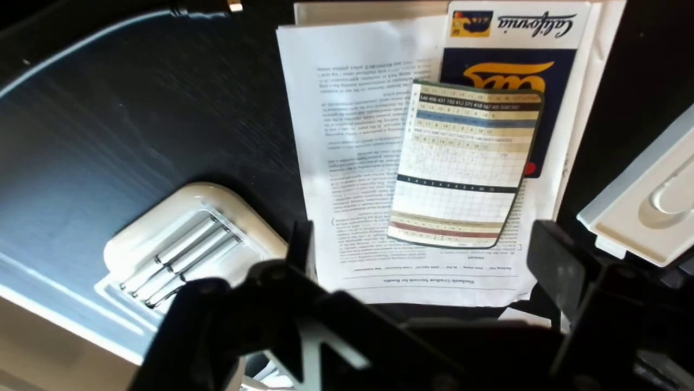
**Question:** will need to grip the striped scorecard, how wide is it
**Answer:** 9.9 centimeters

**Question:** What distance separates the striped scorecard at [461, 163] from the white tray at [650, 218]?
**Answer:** 16.8 centimeters

